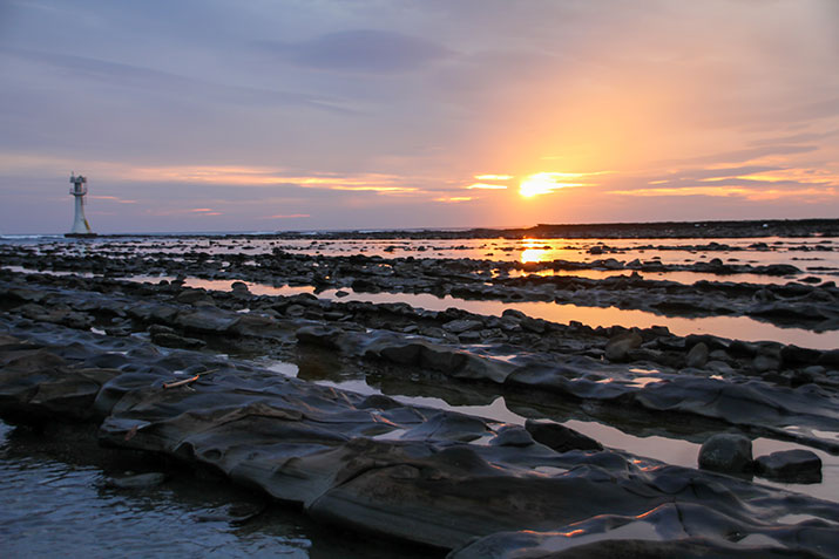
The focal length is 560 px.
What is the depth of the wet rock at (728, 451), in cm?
410.2
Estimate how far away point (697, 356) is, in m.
7.471
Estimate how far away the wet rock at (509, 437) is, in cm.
395.3
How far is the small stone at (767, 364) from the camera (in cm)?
727.9
